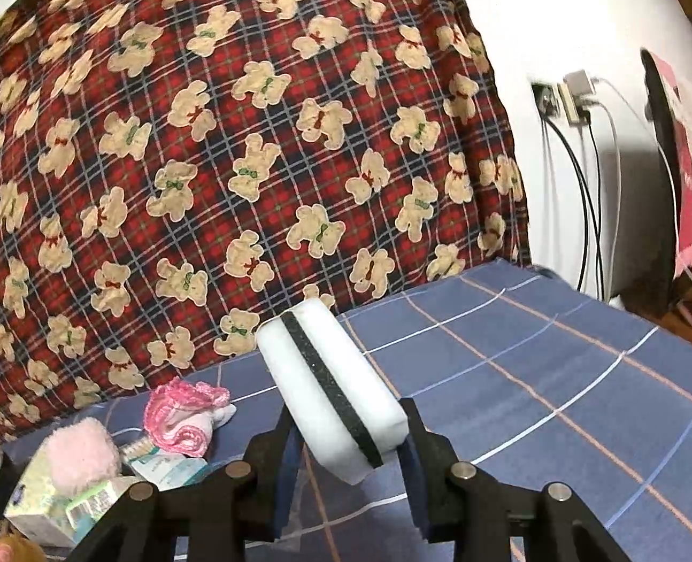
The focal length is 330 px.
The z-distance from the camera to the spot at 538,523 is 5.3 cm.
Along the camera's viewing axis, the spot at 440,177 is 44.5 cm out.
The z-distance from the camera to the spot at 281,52 is 34.9 cm.
The depth of the spot at 353,314 is 43.9 cm.
Measured from the camera, the spot at 586,188 is 49.1 cm away.
